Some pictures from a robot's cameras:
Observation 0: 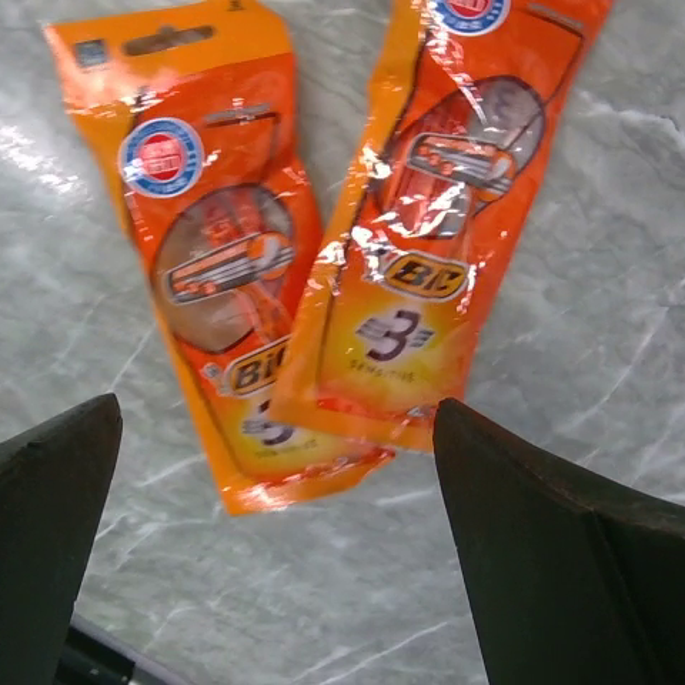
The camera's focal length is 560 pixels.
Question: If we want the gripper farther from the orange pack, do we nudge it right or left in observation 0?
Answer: Left.

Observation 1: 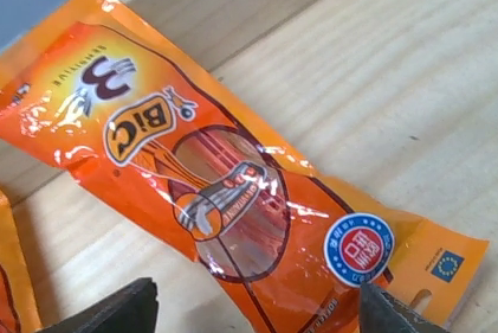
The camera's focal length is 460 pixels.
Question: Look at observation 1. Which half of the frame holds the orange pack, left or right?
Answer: Left.

